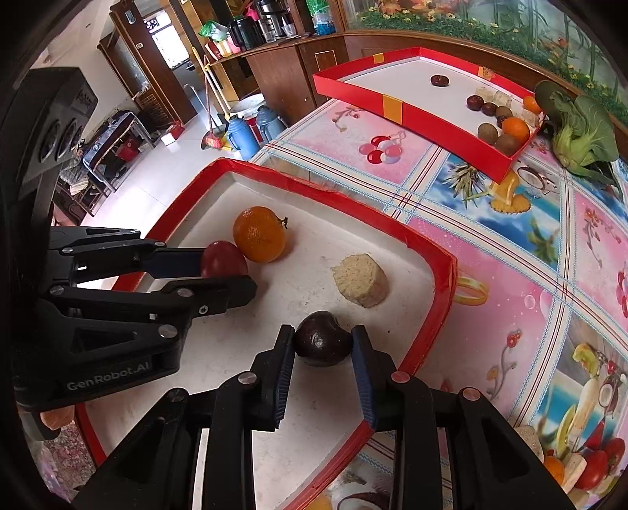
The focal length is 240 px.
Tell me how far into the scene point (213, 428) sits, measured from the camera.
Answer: about 5.3 centimetres
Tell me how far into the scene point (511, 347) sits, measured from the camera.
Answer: about 10.7 centimetres
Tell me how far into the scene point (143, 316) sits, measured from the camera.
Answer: about 7.4 centimetres
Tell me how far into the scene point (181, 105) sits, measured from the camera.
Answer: about 235.3 centimetres
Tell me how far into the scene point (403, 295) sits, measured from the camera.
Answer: about 13.6 centimetres
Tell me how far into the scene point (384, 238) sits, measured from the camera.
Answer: about 14.2 centimetres
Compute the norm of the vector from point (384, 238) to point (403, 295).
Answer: about 3.6 centimetres
